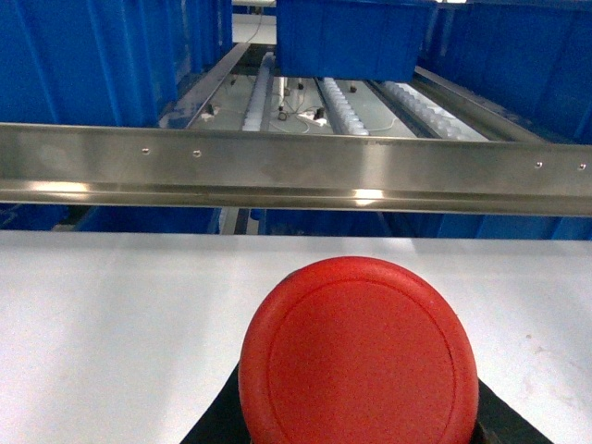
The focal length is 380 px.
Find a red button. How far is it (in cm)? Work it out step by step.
Position in the image: (358, 356)
Endpoints: (241, 350), (472, 350)
Span in pixels = 472 - 241 = 231 px
Real span ~ 3.9 cm
Distance from the camera = focal length * real span / span in pixels = 380 * 3.9 / 231 = 6.4 cm
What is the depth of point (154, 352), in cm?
40.2
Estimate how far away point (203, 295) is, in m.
0.463
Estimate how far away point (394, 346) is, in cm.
6.2
